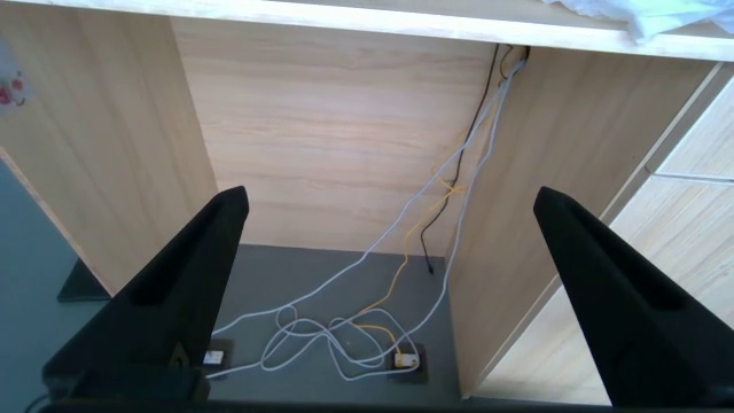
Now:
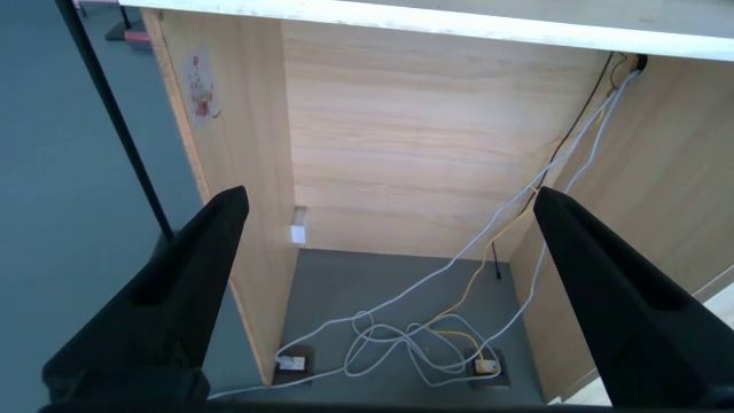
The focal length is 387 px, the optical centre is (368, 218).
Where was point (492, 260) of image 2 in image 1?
[421, 255]
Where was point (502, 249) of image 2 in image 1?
[434, 243]
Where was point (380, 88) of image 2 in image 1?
[279, 82]
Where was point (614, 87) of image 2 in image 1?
[503, 78]
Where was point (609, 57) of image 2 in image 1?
[496, 48]
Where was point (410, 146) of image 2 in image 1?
[320, 139]
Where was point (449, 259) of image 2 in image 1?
[383, 255]
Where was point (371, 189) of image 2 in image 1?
[292, 184]
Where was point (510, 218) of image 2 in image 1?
[436, 213]
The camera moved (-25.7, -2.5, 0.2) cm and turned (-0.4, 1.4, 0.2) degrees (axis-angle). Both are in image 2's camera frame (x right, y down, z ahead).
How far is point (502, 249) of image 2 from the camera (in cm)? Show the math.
Same point in image 1: (434, 243)
Lens distortion: small
With the camera's turn undone = (434, 243) rotated by (0.4, -1.4, -0.2) degrees = (424, 240)
Shift in x = 424 - 502 = -78 px
Pixels from centre = 424 - 368 = 56 px
Depth = (focal length × move right - pixels from centre × move ahead) / shift = (387 × (-25.7) - 56 × 0.2) / (-78) = (-9945.9 - 11.2) / (-78) = -9957.1 / (-78) = 127.7 cm
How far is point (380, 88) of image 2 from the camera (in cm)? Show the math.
Same point in image 1: (279, 82)
Lens distortion: small
With the camera's turn undone = (279, 82) rotated by (0.4, -1.4, -0.2) degrees = (268, 78)
Shift in x = 268 - 380 = -112 px
Pixels from centre = 268 - 368 = -100 px
Depth = (focal length × move right - pixels from centre × move ahead) / shift = (387 × (-25.7) - (-100) × 0.2) / (-112) = (-9945.9 - (-20)) / (-112) = -9925.9 / (-112) = 88.6 cm
